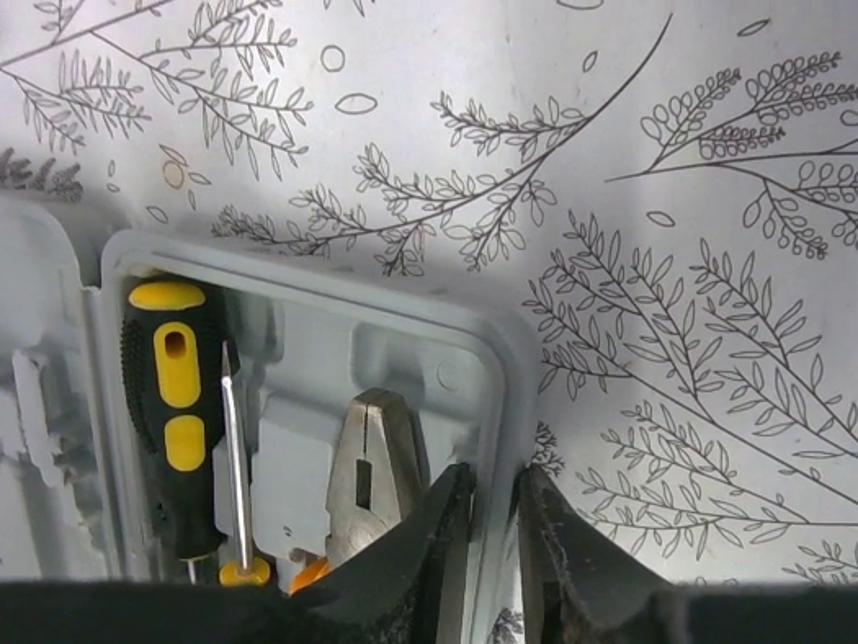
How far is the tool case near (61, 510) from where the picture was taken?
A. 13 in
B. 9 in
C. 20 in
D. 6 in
B
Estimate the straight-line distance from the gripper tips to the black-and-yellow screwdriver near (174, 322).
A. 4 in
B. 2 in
A
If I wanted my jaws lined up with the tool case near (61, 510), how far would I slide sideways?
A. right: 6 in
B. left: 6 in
B
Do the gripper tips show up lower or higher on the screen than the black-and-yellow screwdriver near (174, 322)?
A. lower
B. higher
A
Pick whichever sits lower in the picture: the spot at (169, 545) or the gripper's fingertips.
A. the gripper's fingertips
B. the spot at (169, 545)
B
